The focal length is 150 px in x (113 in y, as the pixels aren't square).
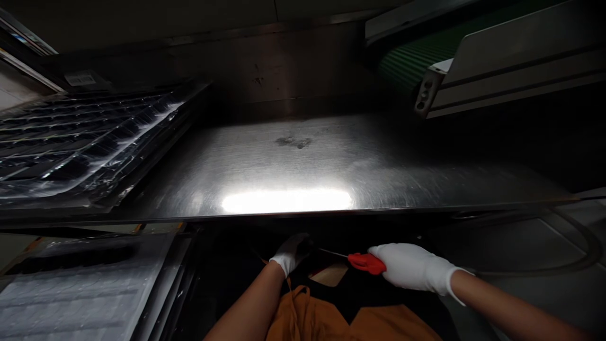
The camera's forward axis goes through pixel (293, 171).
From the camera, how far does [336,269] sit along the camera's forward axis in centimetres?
42.3

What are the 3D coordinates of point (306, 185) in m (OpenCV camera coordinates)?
(0.023, 0.033, 0.274)

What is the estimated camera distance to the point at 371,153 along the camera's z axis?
1.043 ft

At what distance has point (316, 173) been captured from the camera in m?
0.292

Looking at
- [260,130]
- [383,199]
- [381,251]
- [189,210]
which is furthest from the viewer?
[260,130]

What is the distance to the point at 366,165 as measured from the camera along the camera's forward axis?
29.4 centimetres

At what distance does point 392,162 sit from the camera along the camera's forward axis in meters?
0.294

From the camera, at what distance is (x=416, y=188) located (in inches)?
9.80

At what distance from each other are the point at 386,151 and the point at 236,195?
0.326 metres

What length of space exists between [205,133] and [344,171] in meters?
0.430

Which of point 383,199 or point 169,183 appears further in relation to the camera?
point 169,183

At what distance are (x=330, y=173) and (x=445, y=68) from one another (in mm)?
232

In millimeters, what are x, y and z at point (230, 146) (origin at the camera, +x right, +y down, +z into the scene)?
(-162, -84, 389)

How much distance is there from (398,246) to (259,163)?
353mm

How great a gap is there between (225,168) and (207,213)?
0.421ft

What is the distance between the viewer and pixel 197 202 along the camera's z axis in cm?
27.5

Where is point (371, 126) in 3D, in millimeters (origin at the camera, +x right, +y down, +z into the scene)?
(205, -160, 400)

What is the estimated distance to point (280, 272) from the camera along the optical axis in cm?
34.3

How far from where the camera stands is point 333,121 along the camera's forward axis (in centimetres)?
42.5

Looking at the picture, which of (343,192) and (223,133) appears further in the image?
(223,133)

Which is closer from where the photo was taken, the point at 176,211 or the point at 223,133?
the point at 176,211

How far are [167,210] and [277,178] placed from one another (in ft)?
0.693

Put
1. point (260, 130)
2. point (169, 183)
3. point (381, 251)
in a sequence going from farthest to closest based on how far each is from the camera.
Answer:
point (260, 130)
point (169, 183)
point (381, 251)
